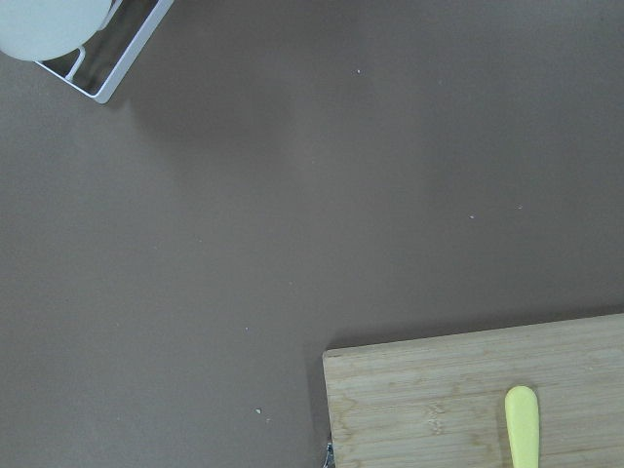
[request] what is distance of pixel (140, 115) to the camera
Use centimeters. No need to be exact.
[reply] 33 centimeters.
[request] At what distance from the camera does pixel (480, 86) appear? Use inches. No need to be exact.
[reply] It's about 13 inches away.
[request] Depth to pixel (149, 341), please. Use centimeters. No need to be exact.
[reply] Depth: 33 centimeters.
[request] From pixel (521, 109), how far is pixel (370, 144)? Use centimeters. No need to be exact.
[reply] I'd say 11 centimeters.
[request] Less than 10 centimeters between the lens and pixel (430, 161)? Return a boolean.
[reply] False
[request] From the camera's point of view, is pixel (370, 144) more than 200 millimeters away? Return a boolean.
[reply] True
